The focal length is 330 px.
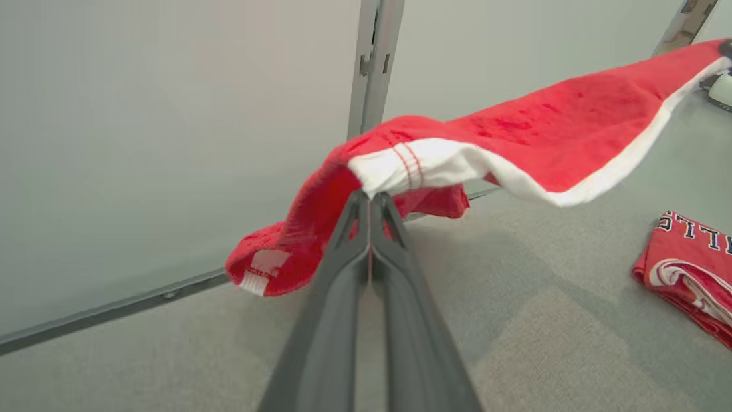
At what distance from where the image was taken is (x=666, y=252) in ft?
1.310

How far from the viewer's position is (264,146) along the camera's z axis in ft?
1.683

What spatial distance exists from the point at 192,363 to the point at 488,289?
0.956 feet

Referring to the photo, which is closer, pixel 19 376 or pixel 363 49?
pixel 19 376

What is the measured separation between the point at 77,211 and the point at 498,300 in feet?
1.795

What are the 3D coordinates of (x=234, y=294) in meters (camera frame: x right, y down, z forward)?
(-0.133, 0.090, 0.331)

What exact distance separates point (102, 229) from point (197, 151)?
0.588 feet

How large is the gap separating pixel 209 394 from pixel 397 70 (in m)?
0.519

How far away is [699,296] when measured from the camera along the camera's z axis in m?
0.350

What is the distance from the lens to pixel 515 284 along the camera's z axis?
36.5 cm

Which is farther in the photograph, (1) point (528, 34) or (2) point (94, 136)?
(1) point (528, 34)

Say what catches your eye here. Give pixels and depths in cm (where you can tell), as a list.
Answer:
- folded jersey (713, 275): 37.1 cm
- pale partition wall (133, 122): 39.1 cm
- garment (546, 122)

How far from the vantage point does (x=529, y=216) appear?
0.465 m

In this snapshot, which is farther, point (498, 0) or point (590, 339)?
point (498, 0)

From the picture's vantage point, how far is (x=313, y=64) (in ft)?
1.536

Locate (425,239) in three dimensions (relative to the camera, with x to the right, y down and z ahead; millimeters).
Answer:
(75, 41, 410)

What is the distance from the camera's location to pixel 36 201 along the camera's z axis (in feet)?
1.275

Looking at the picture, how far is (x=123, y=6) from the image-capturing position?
0.314m
